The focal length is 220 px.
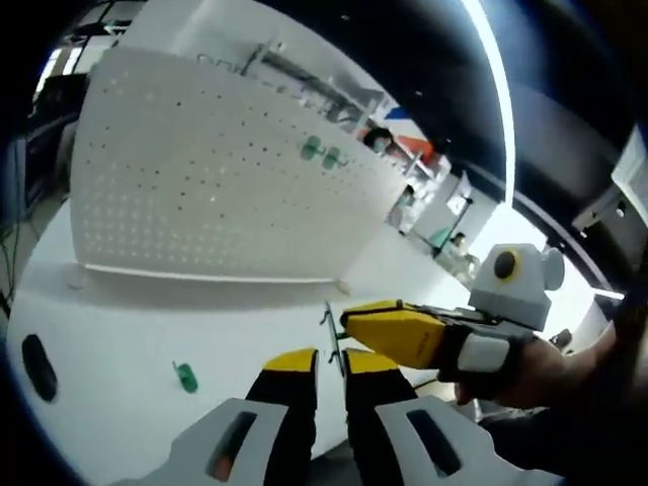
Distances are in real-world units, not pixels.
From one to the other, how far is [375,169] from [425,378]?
54.6 cm

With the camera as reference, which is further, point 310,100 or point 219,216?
point 310,100

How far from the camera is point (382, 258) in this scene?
1093 millimetres

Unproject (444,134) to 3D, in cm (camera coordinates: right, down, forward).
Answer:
(228.9, -220.3, 331.6)

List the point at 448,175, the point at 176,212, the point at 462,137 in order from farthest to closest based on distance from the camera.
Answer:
the point at 448,175, the point at 462,137, the point at 176,212

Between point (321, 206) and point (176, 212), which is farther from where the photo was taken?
point (321, 206)

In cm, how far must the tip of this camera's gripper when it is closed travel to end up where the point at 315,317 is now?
37.4

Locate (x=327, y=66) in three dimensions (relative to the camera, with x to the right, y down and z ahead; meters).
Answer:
(0.003, -2.513, 2.209)

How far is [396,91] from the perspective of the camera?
276.4 centimetres

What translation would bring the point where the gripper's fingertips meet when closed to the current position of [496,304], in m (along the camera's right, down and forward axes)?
(0.136, -0.006, 0.002)

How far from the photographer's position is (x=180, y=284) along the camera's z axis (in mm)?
344

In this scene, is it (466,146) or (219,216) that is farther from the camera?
(466,146)

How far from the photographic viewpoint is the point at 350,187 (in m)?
0.454

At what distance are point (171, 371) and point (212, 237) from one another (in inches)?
9.39

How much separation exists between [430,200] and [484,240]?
5.703ft

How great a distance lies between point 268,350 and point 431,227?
17.529 ft

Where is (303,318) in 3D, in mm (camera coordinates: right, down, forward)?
(-53, 157, 459)

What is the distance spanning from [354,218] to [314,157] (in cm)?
20.9

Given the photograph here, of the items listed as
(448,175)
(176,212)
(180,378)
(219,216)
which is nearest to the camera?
(180,378)

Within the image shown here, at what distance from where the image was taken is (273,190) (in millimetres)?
361

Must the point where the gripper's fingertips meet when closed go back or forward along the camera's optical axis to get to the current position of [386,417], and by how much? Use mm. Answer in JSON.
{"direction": "back", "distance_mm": 76}

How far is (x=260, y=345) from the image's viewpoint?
13.48 inches

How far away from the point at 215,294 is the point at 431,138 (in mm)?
4858

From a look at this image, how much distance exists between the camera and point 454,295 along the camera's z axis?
126.6 cm

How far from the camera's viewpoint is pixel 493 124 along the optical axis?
2.086 metres

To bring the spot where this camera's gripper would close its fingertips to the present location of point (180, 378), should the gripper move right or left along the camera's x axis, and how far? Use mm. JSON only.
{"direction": "left", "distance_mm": 201}

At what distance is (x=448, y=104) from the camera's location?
2.393 m
